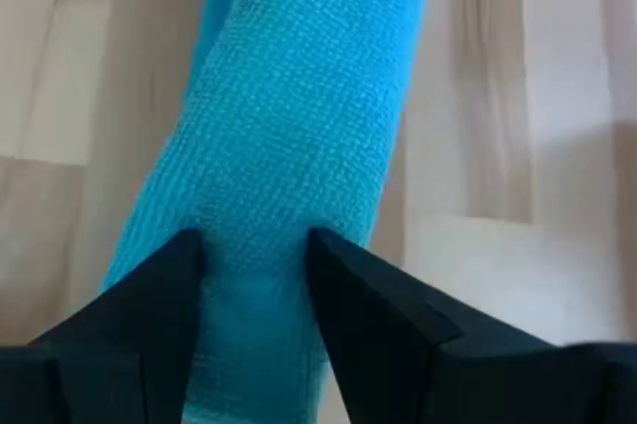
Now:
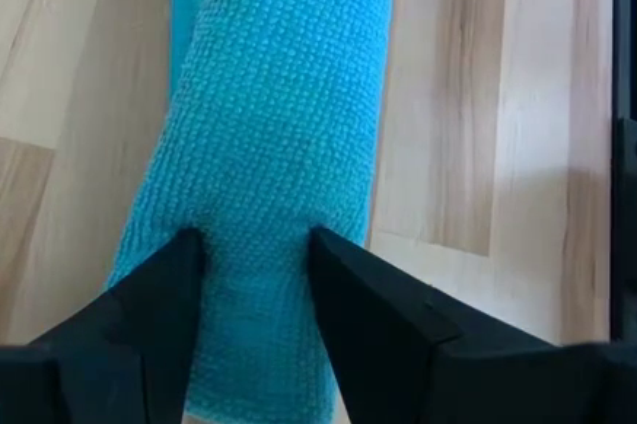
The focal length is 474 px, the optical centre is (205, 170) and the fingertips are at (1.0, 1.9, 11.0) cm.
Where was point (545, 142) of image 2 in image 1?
[584, 98]
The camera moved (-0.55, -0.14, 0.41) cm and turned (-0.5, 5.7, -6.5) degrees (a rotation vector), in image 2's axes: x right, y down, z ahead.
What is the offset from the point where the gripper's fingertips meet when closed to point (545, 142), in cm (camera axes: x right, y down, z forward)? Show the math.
In image 1: (584, 98)
Lens distortion: small
With the camera's turn undone = (584, 98) rotated by (0.5, -5.7, 6.5) degrees = (518, 137)
Disparity in x = 518 - 545 = -27 px
Pixels from centre = 518 - 205 = 313 px
Depth = (focal length · move right - pixels from centre · move ahead) / disparity = (474 · (-0.55) - 313 · 0.41) / (-27) = (-260.7 - 128.33) / (-27) = -389.03 / (-27) = 14.4 cm
Right of the camera ≈ 10.5 cm
Down from the camera ≈ -0.9 cm
Offset = (right, down, depth) - fingertips = (10.5, -0.9, 14.4) - (1.0, 1.9, 11.0) = (9.5, -2.8, 3.4) cm
Between the fingers? no
